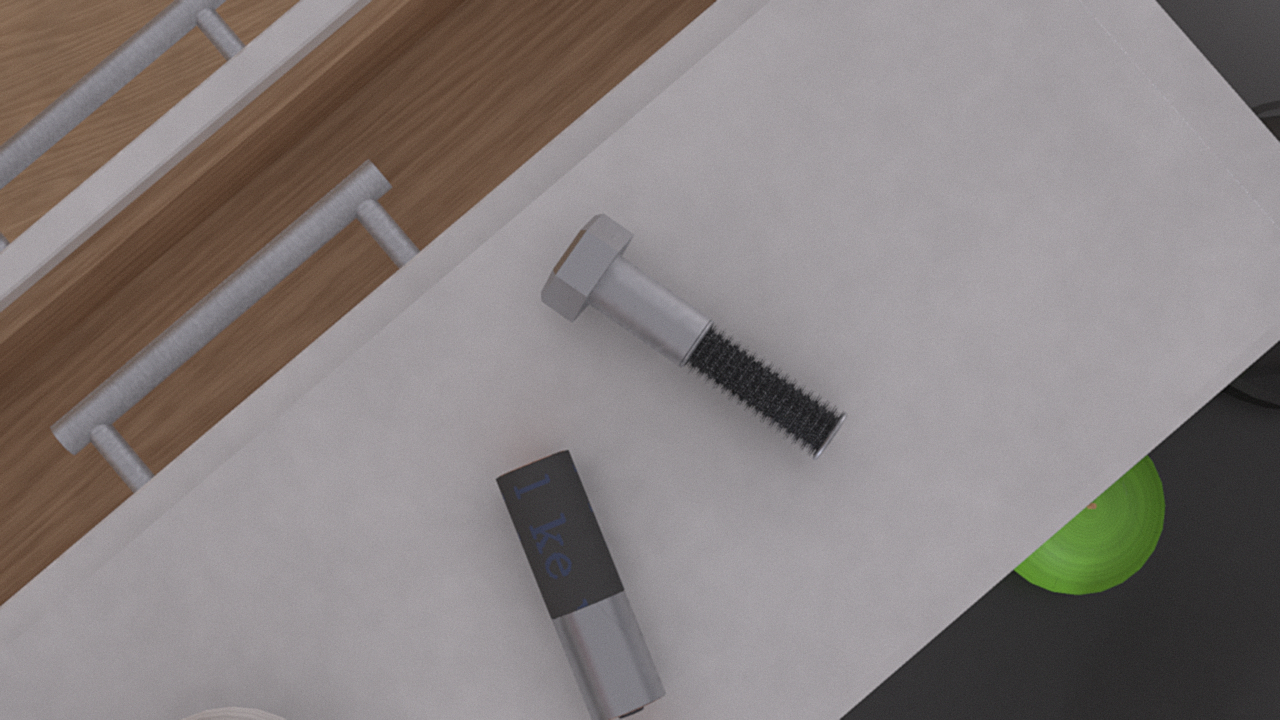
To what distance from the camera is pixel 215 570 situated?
676 mm

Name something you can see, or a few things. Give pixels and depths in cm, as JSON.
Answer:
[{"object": "bolt", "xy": [679, 331], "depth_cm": 65.9}]

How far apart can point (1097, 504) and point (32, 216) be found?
3.768 ft

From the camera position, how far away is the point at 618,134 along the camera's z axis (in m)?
0.683

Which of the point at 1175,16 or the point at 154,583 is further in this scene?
the point at 1175,16

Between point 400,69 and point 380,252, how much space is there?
6.4cm

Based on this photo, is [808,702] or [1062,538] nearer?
[808,702]

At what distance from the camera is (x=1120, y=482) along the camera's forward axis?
3.538 ft

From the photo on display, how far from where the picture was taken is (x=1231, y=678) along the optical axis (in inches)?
44.95

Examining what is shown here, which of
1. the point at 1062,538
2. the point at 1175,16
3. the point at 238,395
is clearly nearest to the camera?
the point at 238,395

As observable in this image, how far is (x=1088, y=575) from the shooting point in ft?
3.559

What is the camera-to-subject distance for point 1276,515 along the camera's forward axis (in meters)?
1.146

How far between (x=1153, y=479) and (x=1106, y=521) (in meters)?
0.033

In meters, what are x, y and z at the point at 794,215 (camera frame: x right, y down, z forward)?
(0.042, -0.039, 0.681)

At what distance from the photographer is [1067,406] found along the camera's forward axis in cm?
67.8

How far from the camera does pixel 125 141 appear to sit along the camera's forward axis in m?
1.990

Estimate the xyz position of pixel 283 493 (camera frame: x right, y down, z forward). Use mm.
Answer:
(-96, 36, 677)

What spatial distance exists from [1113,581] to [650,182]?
48.1 centimetres
